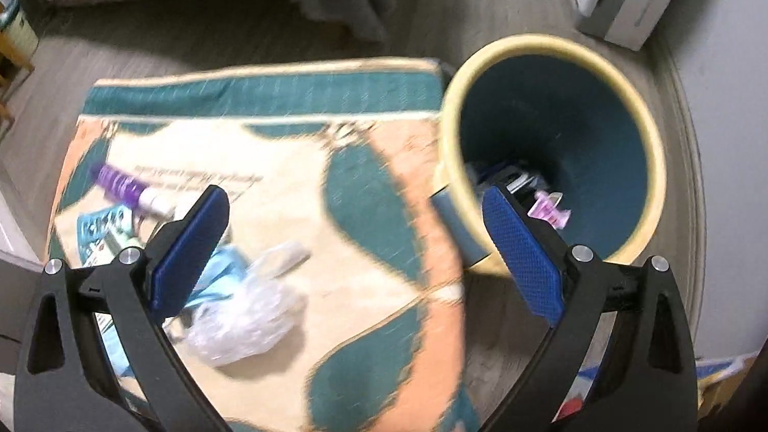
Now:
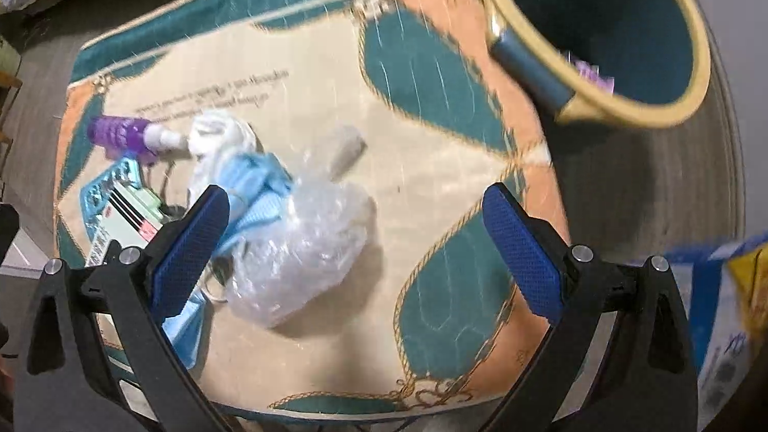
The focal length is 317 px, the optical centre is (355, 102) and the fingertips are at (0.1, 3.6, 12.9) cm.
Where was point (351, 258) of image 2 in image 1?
[276, 338]
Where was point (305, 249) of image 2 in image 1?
[244, 325]
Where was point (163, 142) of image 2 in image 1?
[154, 207]
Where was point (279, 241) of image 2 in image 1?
[228, 314]
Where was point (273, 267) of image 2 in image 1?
[219, 331]
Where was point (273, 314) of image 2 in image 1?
[214, 361]
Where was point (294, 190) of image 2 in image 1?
[246, 280]
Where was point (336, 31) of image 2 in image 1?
[308, 151]
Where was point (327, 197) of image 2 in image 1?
[269, 291]
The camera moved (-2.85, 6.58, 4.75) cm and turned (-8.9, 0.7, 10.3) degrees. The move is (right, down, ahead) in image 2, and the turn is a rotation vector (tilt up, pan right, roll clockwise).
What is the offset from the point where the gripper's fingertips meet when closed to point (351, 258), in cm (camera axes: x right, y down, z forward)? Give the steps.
In image 1: (276, 338)
Lens distortion: too large to triangulate
Depth by eye: about 15.1 cm
Right of the camera: about -0.2 cm
Down from the camera: about 8.1 cm
From the fingertips = (right, down, depth) - fingertips = (-0.2, 8.1, 15.1) - (0.1, 3.6, 12.9) = (-0.3, 4.5, 2.2) cm
Between the fingers? no
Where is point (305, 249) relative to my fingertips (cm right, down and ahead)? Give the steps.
In image 1: (244, 325)
Lens distortion: too large to triangulate
Depth by eye: about 14.8 cm
Right of the camera: about -2.5 cm
Down from the camera: about 7.5 cm
From the fingertips = (right, down, depth) - fingertips = (-2.5, 7.5, 14.8) - (0.1, 3.6, 12.9) = (-2.6, 3.9, 1.9) cm
Between the fingers? no
